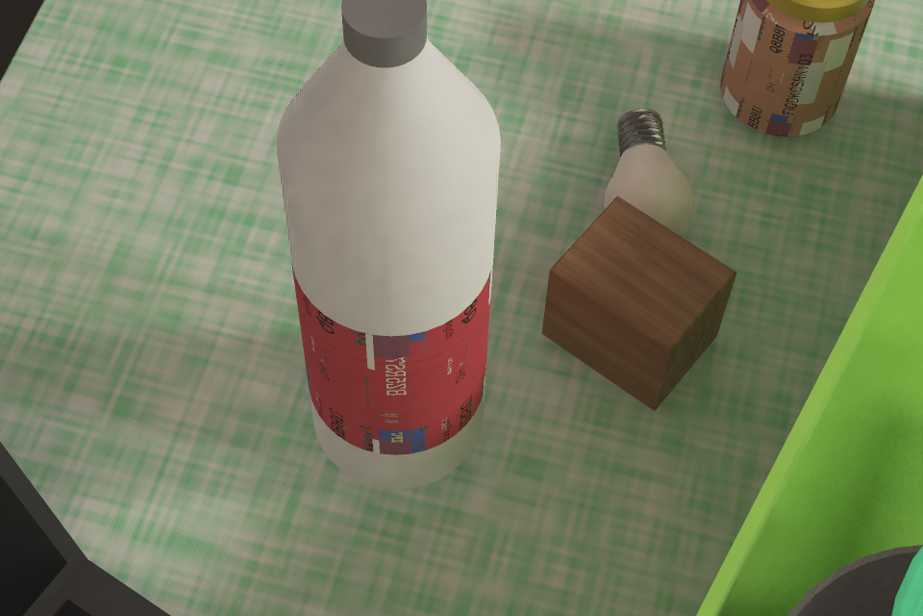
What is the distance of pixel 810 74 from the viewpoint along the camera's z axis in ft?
2.834

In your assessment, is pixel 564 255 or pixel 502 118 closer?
pixel 564 255

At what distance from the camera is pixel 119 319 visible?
2.784 feet

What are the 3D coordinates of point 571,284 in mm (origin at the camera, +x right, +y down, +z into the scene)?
(55, -12, 788)

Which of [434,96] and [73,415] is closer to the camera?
[434,96]

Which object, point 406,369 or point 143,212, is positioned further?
point 143,212

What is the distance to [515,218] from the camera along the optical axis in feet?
2.908

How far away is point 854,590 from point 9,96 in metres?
0.548

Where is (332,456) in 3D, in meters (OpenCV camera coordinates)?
(-0.065, 0.075, 0.802)

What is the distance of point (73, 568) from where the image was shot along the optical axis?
762mm

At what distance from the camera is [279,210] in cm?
88.6

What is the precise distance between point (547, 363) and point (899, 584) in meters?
0.219

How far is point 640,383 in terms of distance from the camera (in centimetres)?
81.3

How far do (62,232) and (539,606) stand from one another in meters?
0.335

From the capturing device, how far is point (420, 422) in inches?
29.15

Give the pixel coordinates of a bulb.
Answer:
(649, 172)

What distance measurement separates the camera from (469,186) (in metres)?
0.606

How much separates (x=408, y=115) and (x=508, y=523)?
0.925ft
